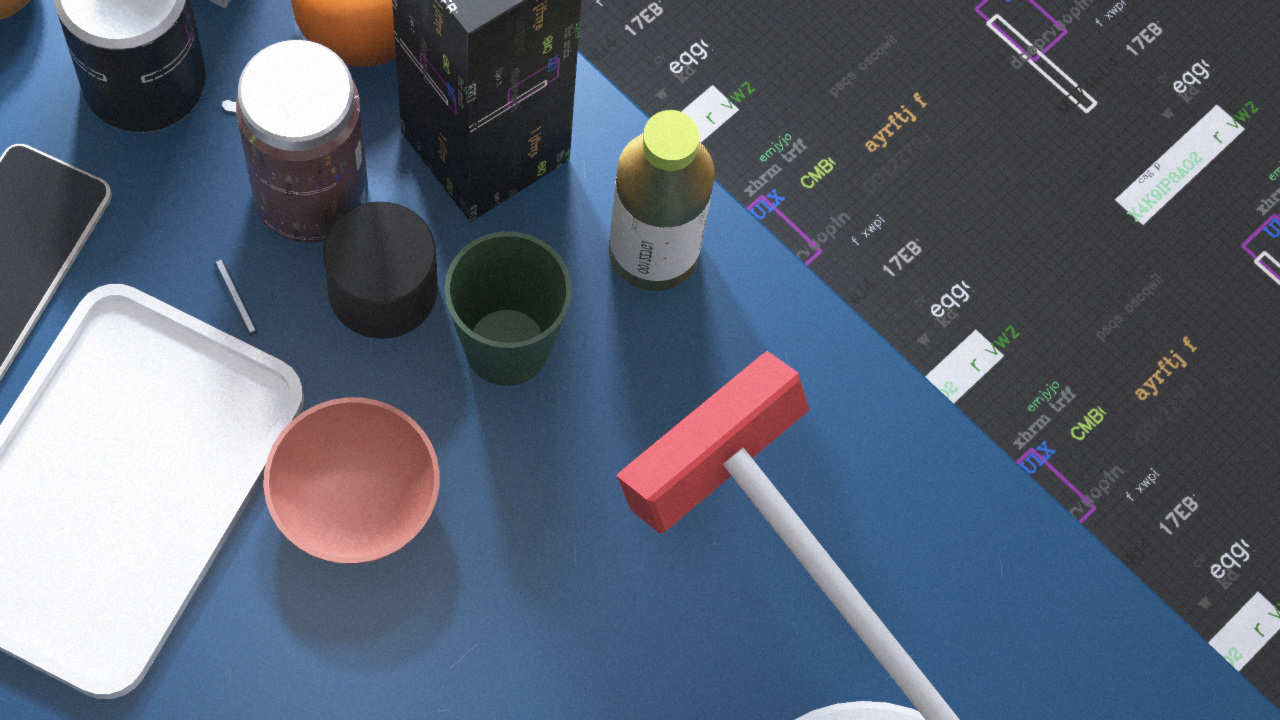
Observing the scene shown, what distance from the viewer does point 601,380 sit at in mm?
1434

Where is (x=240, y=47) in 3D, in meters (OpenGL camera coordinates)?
(-0.242, 0.189, -1.501)

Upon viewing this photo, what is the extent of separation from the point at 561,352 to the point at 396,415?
111 mm

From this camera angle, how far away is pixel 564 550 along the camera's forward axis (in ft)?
4.574

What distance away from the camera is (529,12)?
1.282 meters

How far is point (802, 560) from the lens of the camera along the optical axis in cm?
108.4

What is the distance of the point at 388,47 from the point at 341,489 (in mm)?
264

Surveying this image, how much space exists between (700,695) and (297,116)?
0.386 meters

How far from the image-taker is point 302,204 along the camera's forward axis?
1.401 metres

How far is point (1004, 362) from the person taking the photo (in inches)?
95.03

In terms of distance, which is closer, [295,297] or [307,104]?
[307,104]

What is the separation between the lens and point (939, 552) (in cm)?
140.7

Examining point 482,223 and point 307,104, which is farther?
point 482,223

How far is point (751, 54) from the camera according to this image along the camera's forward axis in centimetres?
252.5

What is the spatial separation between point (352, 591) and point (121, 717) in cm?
14.2

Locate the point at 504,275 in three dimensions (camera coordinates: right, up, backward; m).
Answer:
(-0.077, 0.048, -1.409)

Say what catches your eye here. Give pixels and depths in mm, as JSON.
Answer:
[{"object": "jar", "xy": [301, 138], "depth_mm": 1334}, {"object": "can", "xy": [135, 59], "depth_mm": 1390}]

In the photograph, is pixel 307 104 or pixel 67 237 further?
pixel 67 237
